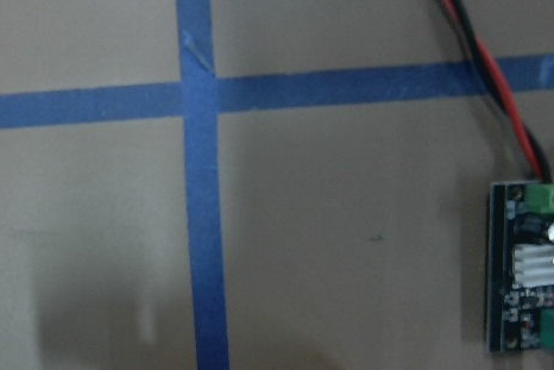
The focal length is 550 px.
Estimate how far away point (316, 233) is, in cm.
16.7
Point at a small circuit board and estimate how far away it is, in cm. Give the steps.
Location: (536, 218)
Endpoints: (534, 183), (534, 347)
Apparent size = 347 - 183 = 164 px
Actual size ≈ 4.9 cm
Depth = focal length · actual size / apparent size = 550 · 4.9 / 164 = 16.4 cm
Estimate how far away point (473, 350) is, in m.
0.170
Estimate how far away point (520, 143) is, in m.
0.158
